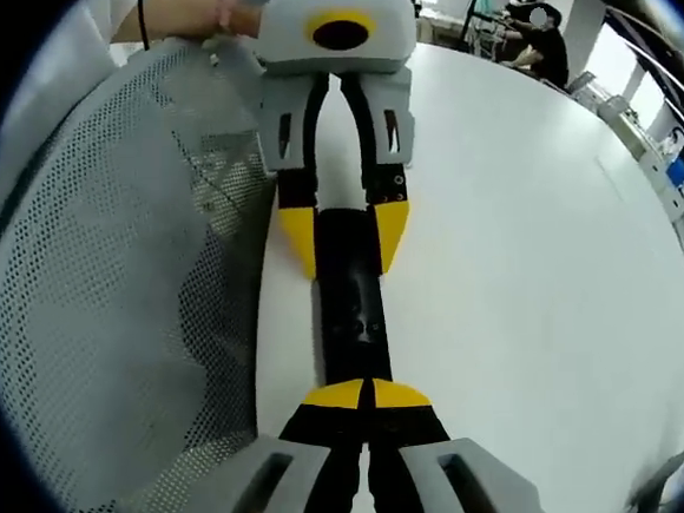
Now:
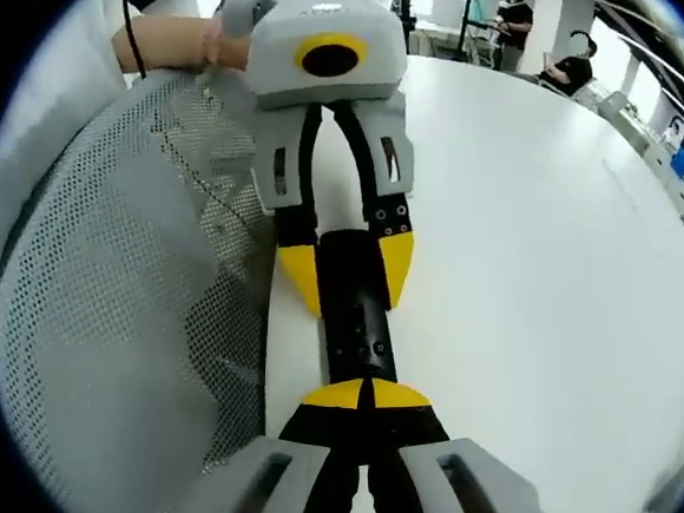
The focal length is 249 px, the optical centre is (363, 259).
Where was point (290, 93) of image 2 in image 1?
[299, 63]
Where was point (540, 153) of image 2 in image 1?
[536, 147]
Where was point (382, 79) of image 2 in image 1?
[390, 55]
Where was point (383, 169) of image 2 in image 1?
[384, 139]
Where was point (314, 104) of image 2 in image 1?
[322, 74]
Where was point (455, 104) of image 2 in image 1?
[455, 92]
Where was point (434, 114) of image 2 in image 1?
[434, 100]
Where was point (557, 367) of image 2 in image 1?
[544, 353]
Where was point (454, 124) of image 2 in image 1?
[453, 111]
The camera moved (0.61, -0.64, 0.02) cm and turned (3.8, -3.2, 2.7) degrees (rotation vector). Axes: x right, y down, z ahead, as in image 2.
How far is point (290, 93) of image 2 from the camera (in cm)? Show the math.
Match in image 1: (299, 63)
Lens distortion: too large to triangulate
Estimated depth: about 9.7 cm
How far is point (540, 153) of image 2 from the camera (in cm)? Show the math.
Match in image 1: (536, 147)
Lens distortion: too large to triangulate
Estimated depth: about 27.7 cm
